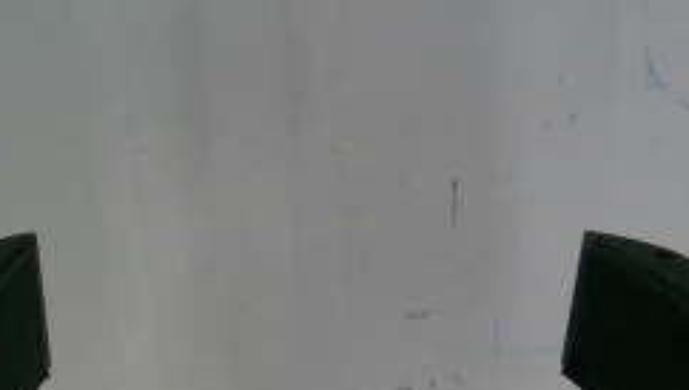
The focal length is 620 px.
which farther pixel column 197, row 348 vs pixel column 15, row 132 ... pixel column 197, row 348
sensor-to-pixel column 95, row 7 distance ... 166 mm
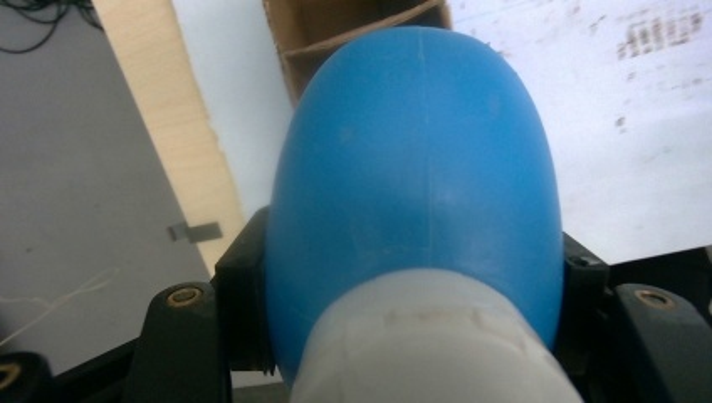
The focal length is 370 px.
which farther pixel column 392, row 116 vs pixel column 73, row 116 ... pixel column 73, row 116
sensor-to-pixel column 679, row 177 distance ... 384 mm
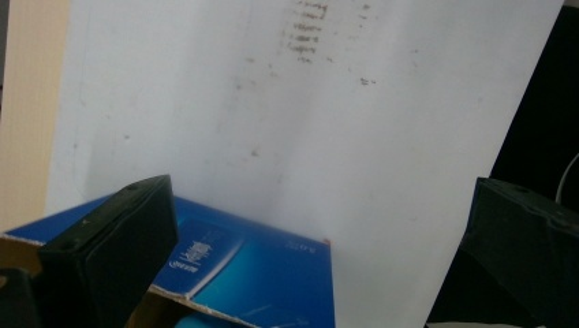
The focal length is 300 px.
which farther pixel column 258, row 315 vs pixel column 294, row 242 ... pixel column 294, row 242
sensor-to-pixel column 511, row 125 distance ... 325 mm
